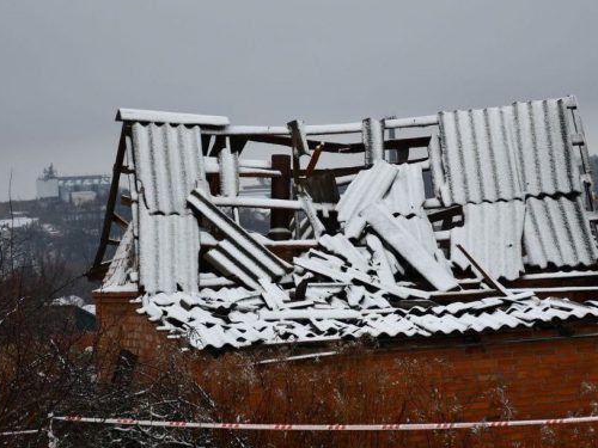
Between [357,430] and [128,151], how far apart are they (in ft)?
45.4

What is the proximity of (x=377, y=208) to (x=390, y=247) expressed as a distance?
117cm

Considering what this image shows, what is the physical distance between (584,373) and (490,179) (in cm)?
795

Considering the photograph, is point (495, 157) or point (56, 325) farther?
point (495, 157)

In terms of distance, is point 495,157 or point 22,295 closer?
point 22,295

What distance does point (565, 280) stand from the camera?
2608 centimetres

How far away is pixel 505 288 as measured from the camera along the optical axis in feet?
83.4

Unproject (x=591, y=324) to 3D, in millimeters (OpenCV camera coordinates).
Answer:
(3005, 1033, 20432)

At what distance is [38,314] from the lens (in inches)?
836

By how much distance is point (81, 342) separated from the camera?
22043mm

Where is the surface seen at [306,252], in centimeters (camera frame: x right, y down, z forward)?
(10, 39, 2682)

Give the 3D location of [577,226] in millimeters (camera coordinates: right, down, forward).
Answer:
(3767, 32, 26948)

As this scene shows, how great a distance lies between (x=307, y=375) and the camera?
1695 centimetres

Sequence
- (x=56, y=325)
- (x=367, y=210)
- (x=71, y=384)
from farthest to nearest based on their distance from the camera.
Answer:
(x=367, y=210) → (x=56, y=325) → (x=71, y=384)

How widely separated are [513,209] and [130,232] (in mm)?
5638

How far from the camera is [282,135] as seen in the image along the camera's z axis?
97.1 feet

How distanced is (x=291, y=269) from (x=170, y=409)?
25.2 feet

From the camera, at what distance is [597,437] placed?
45.9 ft

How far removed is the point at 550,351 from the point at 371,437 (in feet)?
17.5

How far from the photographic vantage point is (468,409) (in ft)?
65.5

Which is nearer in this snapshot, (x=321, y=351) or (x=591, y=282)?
(x=321, y=351)

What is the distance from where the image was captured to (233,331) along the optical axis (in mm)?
20023

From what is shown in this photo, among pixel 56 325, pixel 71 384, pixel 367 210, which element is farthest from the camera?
pixel 367 210
